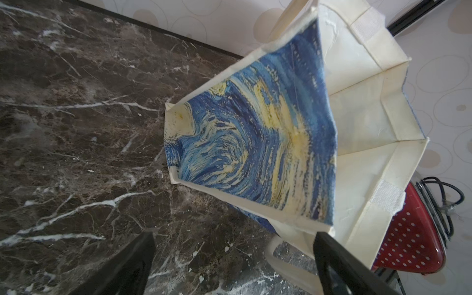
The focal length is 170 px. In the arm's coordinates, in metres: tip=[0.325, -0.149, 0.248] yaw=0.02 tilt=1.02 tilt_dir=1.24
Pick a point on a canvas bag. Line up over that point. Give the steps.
Canvas bag: at (382, 141)
Spot straight below the gripper: (165, 235)
Gap right in the picture ~ 0.265 m
Gap up in the picture ~ 0.125 m
Picture right, in the arm's axes = (cos(yaw), sin(yaw)) = (cos(0.02), sin(0.02)) = (1.000, 0.020)
Picture up, in the arm's axes = (-sin(yaw), cos(yaw)) = (-0.020, 1.000)
Move = gap right * picture right + gap up * picture up = 0.265 * (1.000, 0.020) + 0.125 * (-0.020, 1.000) = (0.263, 0.130) m
Goal = tip + move = (0.325, -0.149) + (0.263, 0.130) = (0.588, -0.019) m
Distance to move = sqrt(0.263**2 + 0.130**2) = 0.293 m
Lined up before moving (within 0.02 m)? 0.293 >= 0.02, so no
